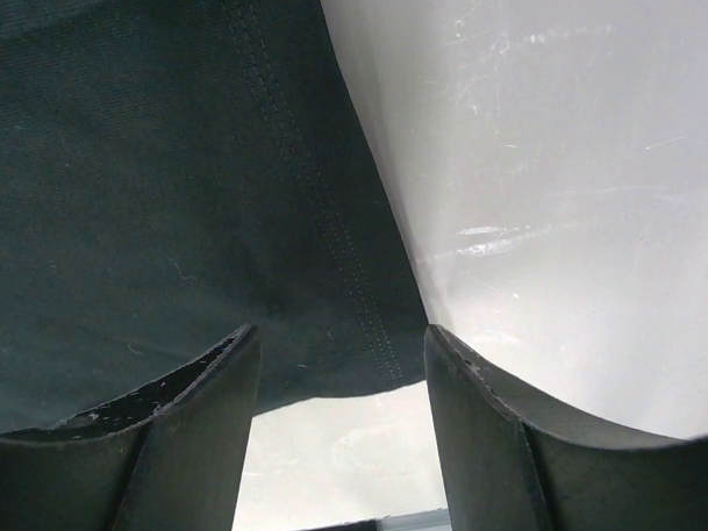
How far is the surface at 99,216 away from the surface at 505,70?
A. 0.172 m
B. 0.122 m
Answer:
B
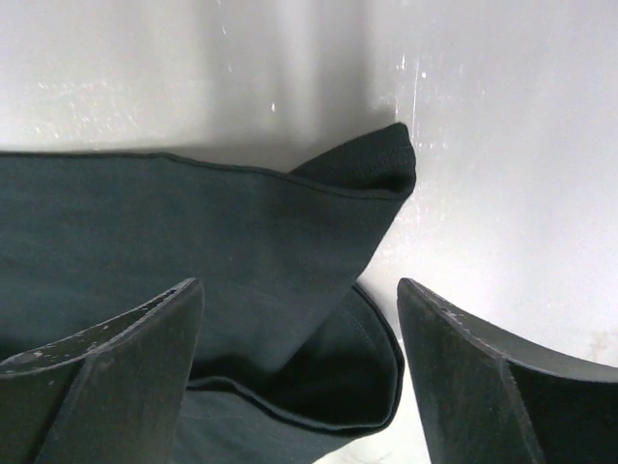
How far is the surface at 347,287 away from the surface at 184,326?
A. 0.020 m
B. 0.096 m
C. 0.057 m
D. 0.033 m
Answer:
B
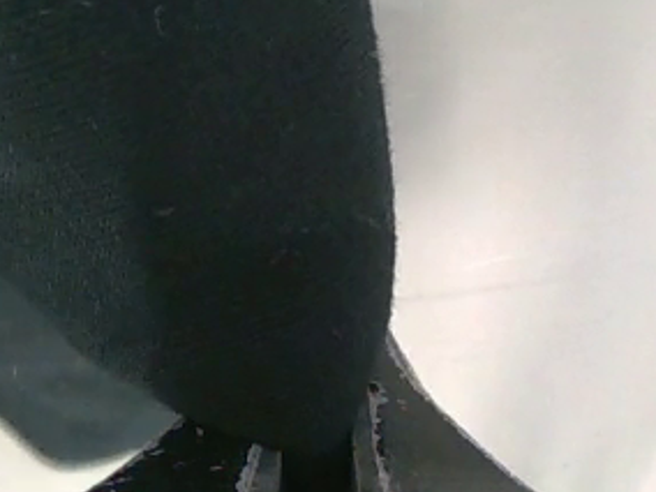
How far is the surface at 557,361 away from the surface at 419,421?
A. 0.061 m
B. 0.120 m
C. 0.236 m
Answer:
C
